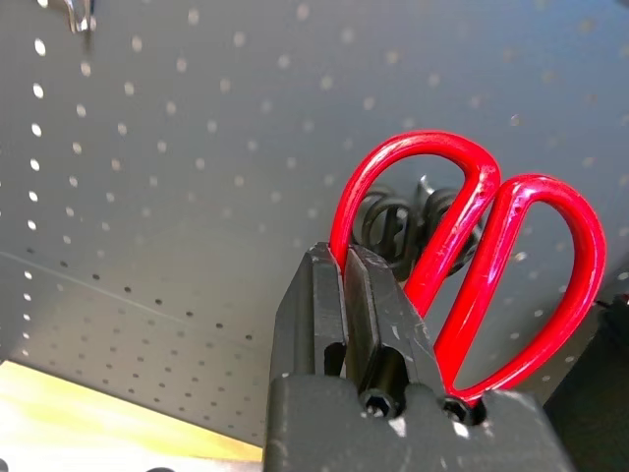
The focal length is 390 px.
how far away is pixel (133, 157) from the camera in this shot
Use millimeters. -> Close to 223 mm.
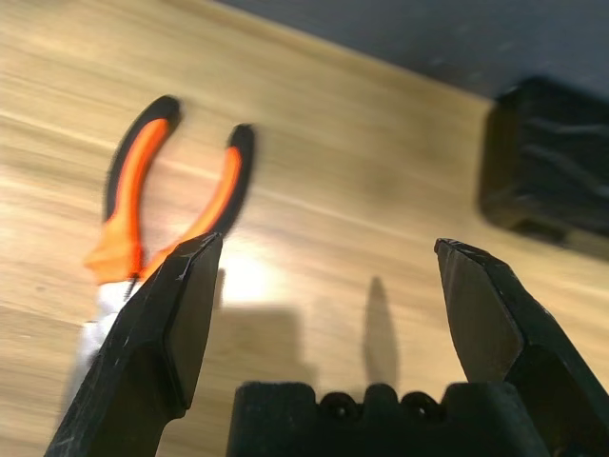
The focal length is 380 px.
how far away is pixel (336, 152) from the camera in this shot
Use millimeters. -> Close to 202 mm.
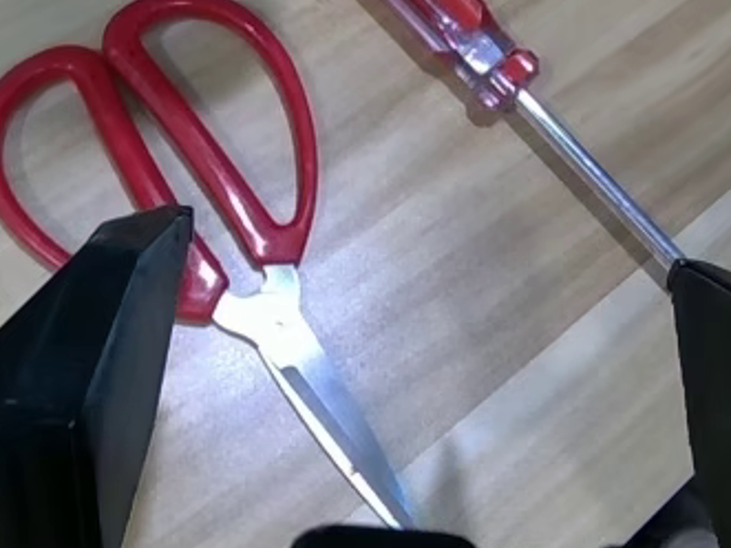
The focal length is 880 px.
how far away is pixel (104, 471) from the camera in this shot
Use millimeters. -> Close to 86 mm.
